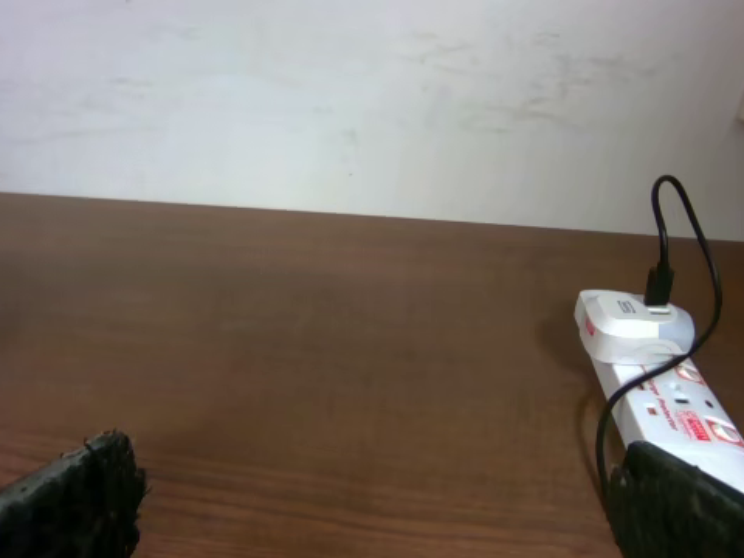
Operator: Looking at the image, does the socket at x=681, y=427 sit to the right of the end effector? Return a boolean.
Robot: true
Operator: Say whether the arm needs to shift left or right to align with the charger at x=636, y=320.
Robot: The answer is right.
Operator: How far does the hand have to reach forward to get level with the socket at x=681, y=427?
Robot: 16.4 centimetres.
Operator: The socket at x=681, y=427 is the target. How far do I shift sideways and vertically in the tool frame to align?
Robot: The sideways and vertical offset from the gripper's axis to the socket at x=681, y=427 is 17.8 centimetres to the right and 13.4 centimetres down.
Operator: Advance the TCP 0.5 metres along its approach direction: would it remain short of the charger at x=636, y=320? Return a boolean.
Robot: false
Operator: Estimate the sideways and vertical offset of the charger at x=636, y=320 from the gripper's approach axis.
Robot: Move the gripper 17.1 centimetres to the right and 9.6 centimetres down.
